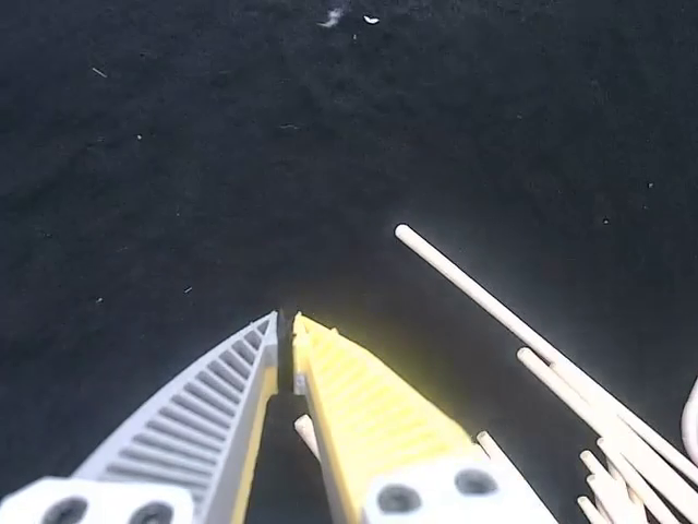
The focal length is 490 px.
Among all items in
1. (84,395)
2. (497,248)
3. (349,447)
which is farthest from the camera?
(497,248)

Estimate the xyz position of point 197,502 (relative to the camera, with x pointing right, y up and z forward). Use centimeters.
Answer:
(-2.0, -3.6, 7.3)

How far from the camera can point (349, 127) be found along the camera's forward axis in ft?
0.66

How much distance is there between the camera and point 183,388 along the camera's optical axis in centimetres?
10.2

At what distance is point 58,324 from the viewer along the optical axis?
0.16 metres

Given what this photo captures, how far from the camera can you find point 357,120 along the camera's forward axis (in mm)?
203

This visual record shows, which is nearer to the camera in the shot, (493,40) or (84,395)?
(84,395)

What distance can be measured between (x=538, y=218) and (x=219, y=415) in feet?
0.56

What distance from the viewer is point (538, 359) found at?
0.20 metres

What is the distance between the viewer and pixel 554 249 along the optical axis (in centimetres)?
21.6

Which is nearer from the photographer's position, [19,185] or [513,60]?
[19,185]

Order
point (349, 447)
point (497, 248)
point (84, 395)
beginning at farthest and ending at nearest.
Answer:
point (497, 248) > point (84, 395) > point (349, 447)

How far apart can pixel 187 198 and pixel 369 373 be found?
0.331ft

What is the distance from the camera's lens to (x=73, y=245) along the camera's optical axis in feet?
0.53

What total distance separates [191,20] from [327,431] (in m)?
0.17

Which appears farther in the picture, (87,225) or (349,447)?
(87,225)

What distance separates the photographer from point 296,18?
0.20 metres

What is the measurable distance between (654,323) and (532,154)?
0.09 meters

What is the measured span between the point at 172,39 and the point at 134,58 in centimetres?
1.6

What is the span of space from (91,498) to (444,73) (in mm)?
207

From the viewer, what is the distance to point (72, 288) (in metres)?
0.16

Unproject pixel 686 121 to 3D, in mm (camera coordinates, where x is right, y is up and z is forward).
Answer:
(182, 70, 258)

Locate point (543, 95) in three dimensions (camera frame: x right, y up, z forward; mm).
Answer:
(97, 75, 234)
